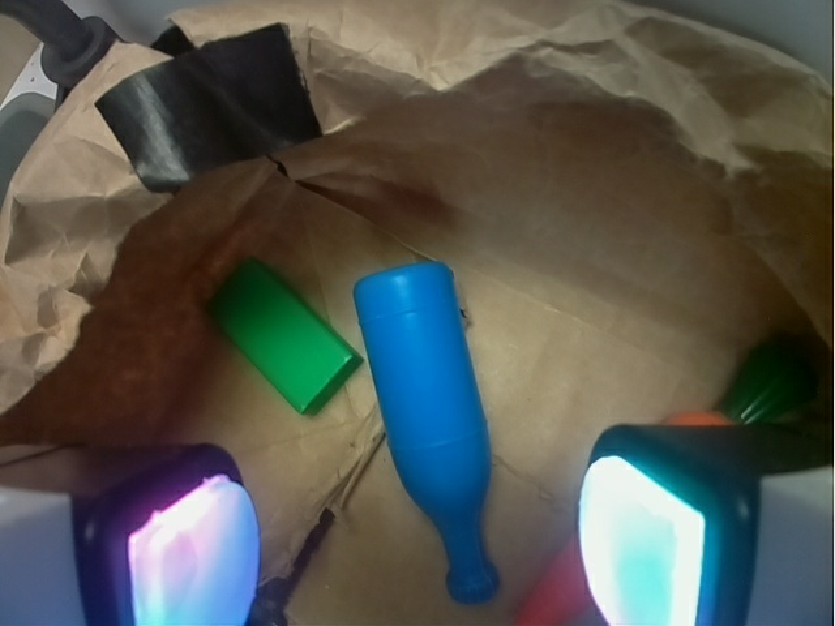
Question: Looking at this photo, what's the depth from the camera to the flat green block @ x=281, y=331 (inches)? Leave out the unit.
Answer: 6.4

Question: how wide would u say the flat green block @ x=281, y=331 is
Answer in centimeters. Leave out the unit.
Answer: 3.1

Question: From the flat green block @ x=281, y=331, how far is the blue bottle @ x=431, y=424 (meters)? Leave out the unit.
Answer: 0.069

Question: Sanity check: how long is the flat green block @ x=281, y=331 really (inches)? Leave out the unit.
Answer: 2.5

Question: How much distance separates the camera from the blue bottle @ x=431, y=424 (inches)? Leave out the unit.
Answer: 5.1

